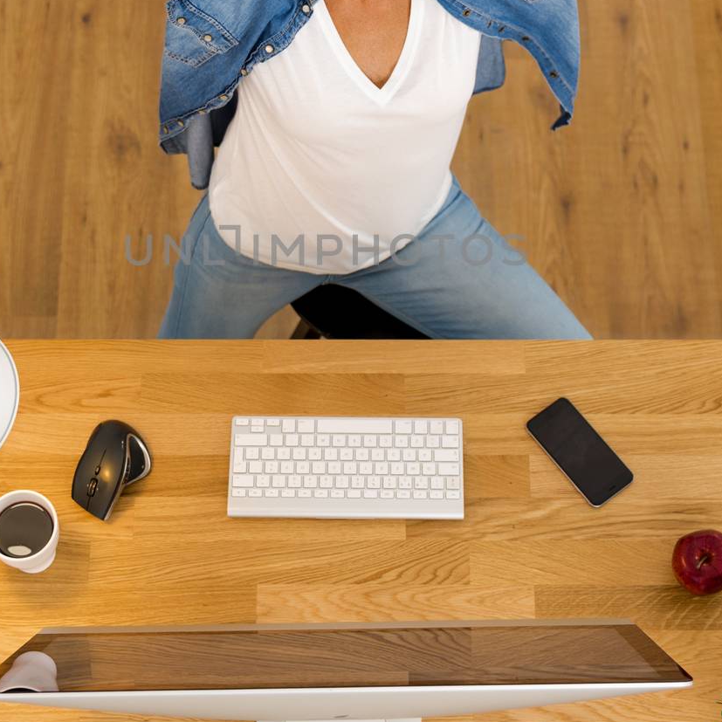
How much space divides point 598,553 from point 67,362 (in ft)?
2.34

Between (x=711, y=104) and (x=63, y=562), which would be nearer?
(x=63, y=562)

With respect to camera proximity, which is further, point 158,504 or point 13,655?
point 158,504

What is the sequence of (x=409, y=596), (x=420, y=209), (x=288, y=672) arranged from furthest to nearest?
(x=420, y=209) → (x=409, y=596) → (x=288, y=672)

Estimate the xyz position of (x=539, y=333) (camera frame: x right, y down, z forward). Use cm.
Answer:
(29, -5, 202)

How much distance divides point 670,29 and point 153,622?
1884mm

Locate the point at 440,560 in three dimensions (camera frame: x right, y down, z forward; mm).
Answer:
(96, 241, 1544)

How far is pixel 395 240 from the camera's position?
201cm

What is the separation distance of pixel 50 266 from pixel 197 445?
3.83ft

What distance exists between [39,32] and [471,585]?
177 centimetres

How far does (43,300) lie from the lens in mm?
2595

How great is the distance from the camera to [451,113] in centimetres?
181

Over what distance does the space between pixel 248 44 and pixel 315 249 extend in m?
0.39

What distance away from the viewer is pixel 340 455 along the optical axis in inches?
61.7

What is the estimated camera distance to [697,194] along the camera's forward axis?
2685mm

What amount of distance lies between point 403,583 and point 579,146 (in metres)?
1.45

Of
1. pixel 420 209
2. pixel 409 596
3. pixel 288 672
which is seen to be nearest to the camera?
pixel 288 672

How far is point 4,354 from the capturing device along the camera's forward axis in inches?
46.7

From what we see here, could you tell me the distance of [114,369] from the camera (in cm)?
161

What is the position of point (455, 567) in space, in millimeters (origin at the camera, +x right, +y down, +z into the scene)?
(114, 249, 1540)

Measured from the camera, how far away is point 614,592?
5.02 ft

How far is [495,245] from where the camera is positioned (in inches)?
80.3

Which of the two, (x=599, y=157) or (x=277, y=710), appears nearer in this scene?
(x=277, y=710)
